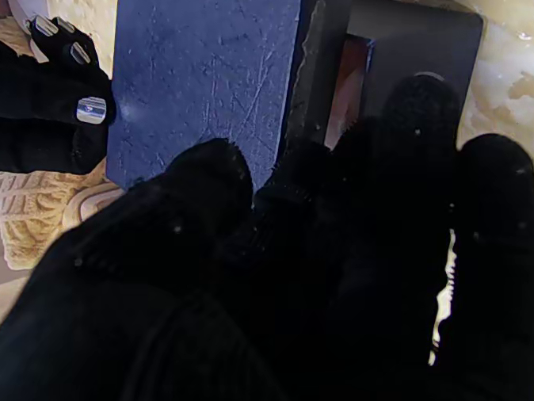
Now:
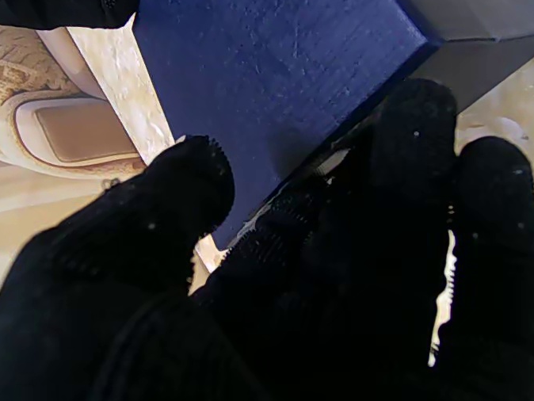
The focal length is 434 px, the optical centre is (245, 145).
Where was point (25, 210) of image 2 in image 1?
hidden
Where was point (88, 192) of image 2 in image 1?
hidden
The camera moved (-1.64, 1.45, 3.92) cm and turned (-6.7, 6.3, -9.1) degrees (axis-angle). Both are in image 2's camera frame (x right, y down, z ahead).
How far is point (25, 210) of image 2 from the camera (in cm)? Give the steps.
In image 1: hidden, so can't triangulate
Depth by eye ~ 40.9 cm
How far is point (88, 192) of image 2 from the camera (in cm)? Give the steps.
In image 1: hidden, so can't triangulate
Depth by eye ~ 46.2 cm
